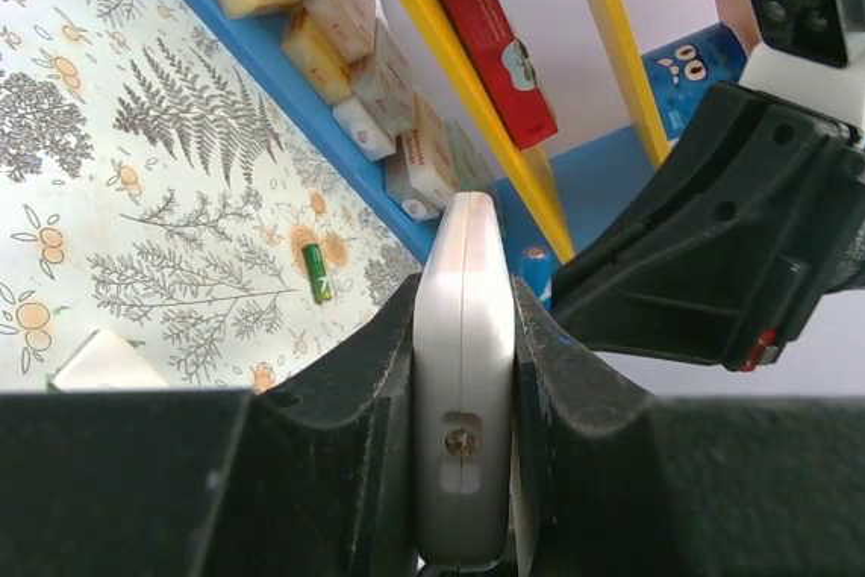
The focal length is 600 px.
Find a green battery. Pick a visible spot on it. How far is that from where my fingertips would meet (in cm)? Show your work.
Where the fingertips would meet: pixel (467, 290), depth: about 14.9 cm
Green battery: pixel (311, 252), depth: about 42.9 cm
Forward = object depth - fingertip depth = 42.9 - 14.9 = 28.0 cm
Right of the fingertips: about -11.5 cm
Down from the fingertips: about 0.6 cm
Straight-line distance = sqrt(forward^2 + right^2 + down^2) = sqrt(28.0^2 + (-11.5)^2 + 0.6^2) = 30.3 cm
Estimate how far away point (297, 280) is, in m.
0.41
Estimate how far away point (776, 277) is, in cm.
21.6
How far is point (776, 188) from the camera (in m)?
0.20
